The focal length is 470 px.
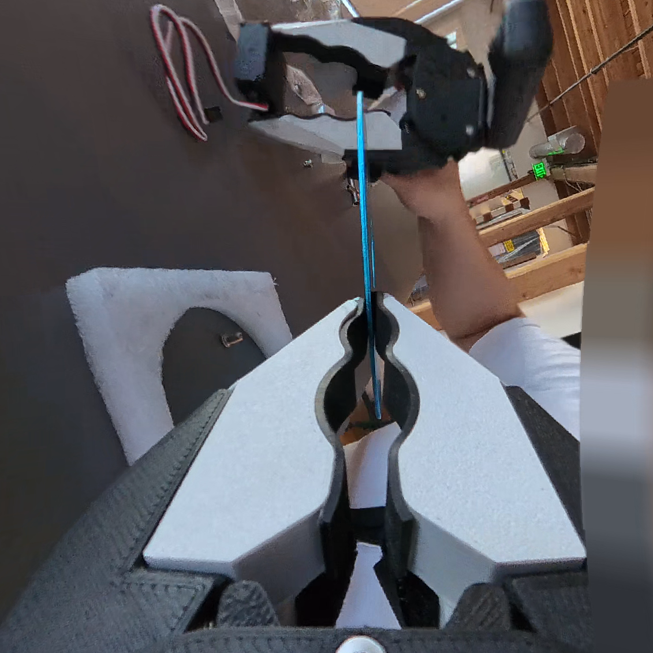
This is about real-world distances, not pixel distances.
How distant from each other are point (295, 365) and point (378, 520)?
225 mm

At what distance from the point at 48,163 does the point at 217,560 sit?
158 mm

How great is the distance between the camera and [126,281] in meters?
0.164

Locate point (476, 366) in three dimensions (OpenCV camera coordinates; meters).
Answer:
(0.033, 0.009, 0.098)

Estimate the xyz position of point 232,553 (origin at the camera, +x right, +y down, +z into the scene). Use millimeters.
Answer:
(-13, 32, 66)

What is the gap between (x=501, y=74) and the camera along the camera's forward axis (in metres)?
0.263

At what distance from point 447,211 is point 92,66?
272 mm

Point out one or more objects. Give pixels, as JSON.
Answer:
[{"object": "thin blue plate", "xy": [363, 207]}]

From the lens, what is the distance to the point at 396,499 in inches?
2.80

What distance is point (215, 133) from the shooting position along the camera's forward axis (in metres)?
0.290

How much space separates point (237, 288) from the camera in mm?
226

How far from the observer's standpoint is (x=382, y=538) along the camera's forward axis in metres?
0.282

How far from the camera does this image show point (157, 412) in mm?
157

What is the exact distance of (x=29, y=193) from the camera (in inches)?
6.29

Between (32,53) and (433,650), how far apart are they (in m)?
0.220
